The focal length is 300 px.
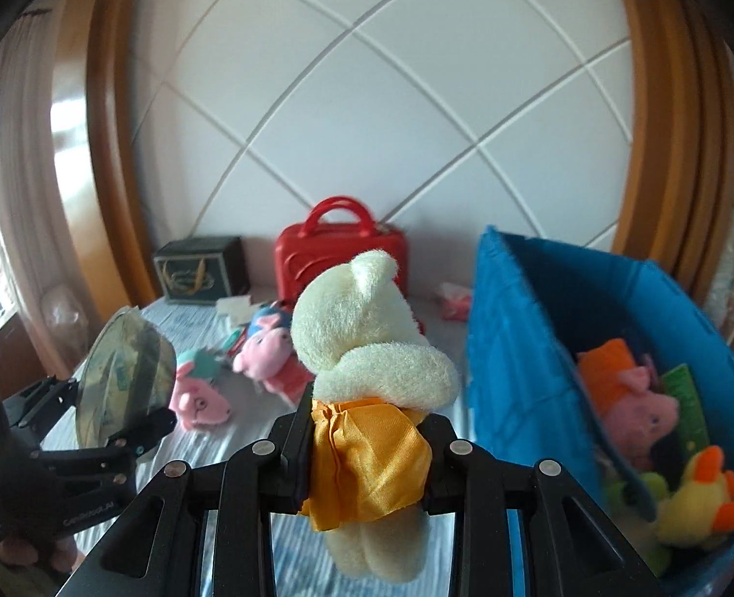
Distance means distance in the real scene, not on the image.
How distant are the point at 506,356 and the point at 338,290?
0.25m

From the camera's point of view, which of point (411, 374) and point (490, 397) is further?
point (490, 397)

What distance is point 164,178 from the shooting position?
76.0 cm

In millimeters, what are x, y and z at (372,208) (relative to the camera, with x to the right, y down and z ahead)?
(15, -233, 750)

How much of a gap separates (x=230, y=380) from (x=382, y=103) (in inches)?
28.19

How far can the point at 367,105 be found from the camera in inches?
24.21

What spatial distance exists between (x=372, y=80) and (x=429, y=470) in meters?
0.76

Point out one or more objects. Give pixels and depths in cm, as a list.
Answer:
- blue crate (524, 368): 23.1 cm
- cream teddy bear (363, 329): 9.4 cm

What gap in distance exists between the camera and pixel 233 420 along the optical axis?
0.49 m

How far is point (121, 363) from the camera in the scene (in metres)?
0.13

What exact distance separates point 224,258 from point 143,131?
0.58 m

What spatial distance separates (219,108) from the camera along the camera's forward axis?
2.091 ft

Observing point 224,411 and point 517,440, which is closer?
point 517,440

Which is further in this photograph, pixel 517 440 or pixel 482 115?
pixel 482 115

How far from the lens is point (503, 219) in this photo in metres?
0.71

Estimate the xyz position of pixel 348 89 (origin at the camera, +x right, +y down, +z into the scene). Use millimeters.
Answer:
(-43, -506, 597)

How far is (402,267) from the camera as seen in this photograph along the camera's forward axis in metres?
0.64

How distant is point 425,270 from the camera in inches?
32.16
